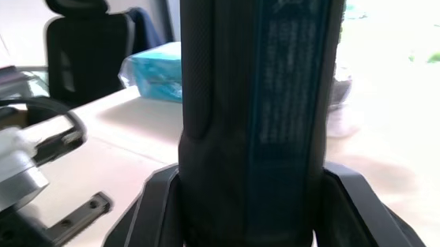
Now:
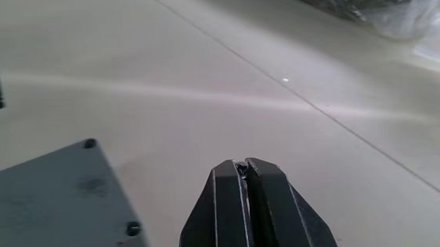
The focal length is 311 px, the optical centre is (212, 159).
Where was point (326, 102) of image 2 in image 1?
hidden
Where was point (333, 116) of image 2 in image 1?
hidden
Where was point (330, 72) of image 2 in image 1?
hidden
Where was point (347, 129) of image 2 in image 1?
hidden
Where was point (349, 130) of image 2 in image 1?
hidden
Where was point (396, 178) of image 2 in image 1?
hidden
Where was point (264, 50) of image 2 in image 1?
hidden
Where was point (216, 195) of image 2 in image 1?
on the gripper
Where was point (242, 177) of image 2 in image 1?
on the gripper
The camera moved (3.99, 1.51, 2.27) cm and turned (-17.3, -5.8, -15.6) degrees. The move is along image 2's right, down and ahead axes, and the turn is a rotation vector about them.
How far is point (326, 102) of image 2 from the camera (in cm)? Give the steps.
In image 1: hidden, so can't triangulate
Depth by eye ≈ 31.2 cm
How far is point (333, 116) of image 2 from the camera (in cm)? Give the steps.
In image 1: hidden, so can't triangulate
Depth by eye ≈ 29.8 cm
